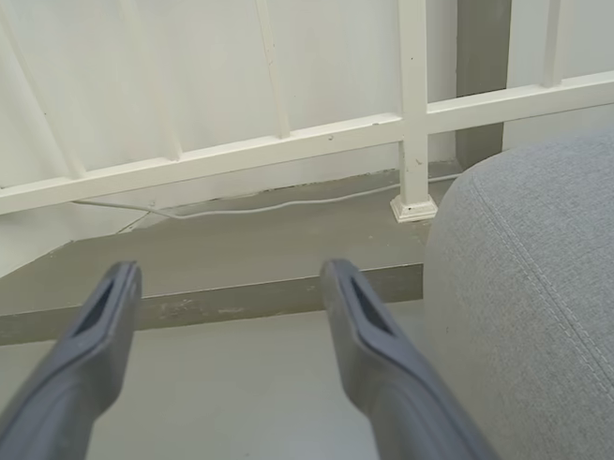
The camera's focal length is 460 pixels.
- Give me the depth of the spot at (492, 66).
- around 35.9 inches
- Looking at this photo, what's the depth of the spot at (328, 100)?
- around 38.2 inches
- Report the depth value at the spot at (224, 344).
- around 29.1 inches
